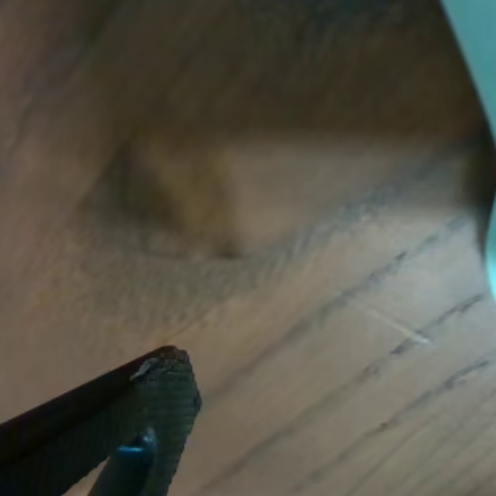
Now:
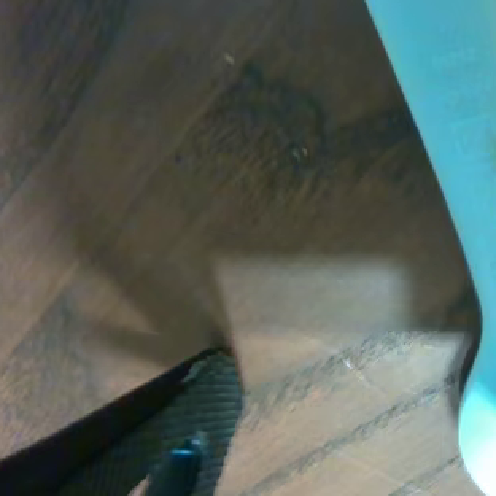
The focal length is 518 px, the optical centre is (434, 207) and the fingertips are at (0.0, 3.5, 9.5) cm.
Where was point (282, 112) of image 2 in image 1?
out of view
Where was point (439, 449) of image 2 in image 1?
[444, 296]
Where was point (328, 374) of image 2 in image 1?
[345, 220]
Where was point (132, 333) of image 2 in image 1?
[169, 193]
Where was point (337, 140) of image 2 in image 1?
out of view
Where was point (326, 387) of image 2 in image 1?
[344, 233]
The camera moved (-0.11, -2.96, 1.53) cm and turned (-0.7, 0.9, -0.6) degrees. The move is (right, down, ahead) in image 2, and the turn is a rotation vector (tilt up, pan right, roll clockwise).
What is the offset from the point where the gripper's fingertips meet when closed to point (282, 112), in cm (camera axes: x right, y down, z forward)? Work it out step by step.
Same point in image 1: out of view, so can't triangulate
Depth ≈ 7.5 cm
Right of the camera = (x − centre x) × depth / focal length = (282 − 434) × 7.5 / 518 = -2.2 cm
Down from the camera = (y − centre y) × depth / focal length = (112 − 207) × 7.5 / 518 = -1.4 cm
From the fingertips = (right, down, depth) − fingertips = (-2.2, -1.4, 7.5) − (0.0, 3.5, 9.5) = (-2.2, -4.9, -2.0) cm
Between the fingers? no
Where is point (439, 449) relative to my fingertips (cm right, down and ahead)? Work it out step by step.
Same point in image 1: (444, 296)
Lens distortion: small
Without the rotation = (444, 296) rotated by (0.7, -0.9, 0.6) degrees = (435, 290)
Parallax in y = 290 − 449 = -159 px
Pixels from centre = 290 − 207 = 83 px
Depth = (focal length × move down − pixels from centre × move ahead) / parallax = (518 × (-2.96) − 83 × 1.53) / (-159) = (-1533.28 − 126.99) / (-159) = -1660.27 / (-159) = 10.4 cm
Right of the camera = (x − centre x) × depth / focal length = (439 − 434) × 10.4 / 518 = 0.1 cm
Down from the camera = (y − centre y) × depth / focal length = (449 − 207) × 10.4 / 518 = 4.9 cm
From the fingertips = (right, down, depth) − fingertips = (0.1, 4.9, 10.4) − (0.0, 3.5, 9.5) = (0.1, 1.4, 0.9) cm
Between the fingers? maybe
